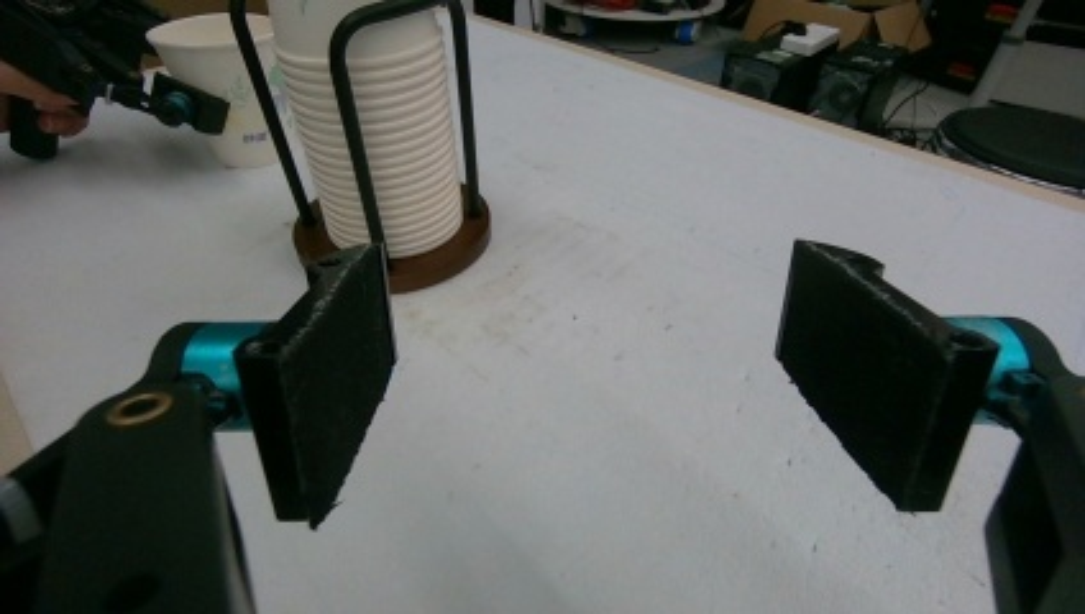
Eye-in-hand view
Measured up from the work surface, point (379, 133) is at 0.078 m.
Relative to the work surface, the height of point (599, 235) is 0.000 m.
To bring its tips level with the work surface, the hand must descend 0.101 m.
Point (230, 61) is 0.071 m above the work surface.
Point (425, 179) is 0.050 m above the work surface.
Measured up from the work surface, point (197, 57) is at 0.075 m.
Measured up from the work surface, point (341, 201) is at 0.042 m.
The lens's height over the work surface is 0.180 m.
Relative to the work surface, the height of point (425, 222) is 0.028 m.
